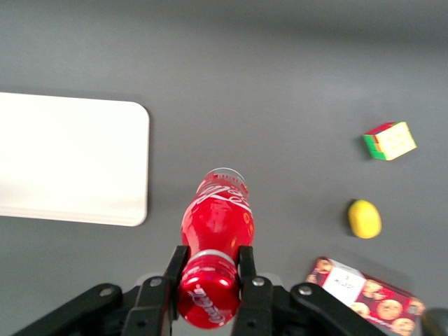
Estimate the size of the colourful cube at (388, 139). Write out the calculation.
True size: about 7.1 cm
Edge pixels: (382, 124), (397, 157)
Size in the image = sqrt((397 - 382)^2 + (157 - 124)^2) = 36 px
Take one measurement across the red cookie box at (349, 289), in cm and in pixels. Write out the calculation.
True size: about 23.8 cm
Edge pixels: (311, 272), (415, 319)
Size in the image = sqrt((415 - 311)^2 + (319 - 272)^2) = 114 px
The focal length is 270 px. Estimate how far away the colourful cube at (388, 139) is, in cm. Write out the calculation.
Depth = focal length * true size / size in the image = 270 * 7.1 / 36 = 53.2 cm
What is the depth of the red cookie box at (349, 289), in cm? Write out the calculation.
Depth = focal length * true size / size in the image = 270 * 23.8 / 114 = 56.4 cm
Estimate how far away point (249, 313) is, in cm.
8.2
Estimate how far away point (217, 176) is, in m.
0.26
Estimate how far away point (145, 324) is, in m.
0.08
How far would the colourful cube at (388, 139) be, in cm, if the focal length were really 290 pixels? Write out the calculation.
Depth = focal length * true size / size in the image = 290 * 7.1 / 36 = 57.2 cm
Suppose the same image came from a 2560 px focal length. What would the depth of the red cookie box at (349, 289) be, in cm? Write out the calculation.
Depth = focal length * true size / size in the image = 2560 * 23.8 / 114 = 534.5 cm
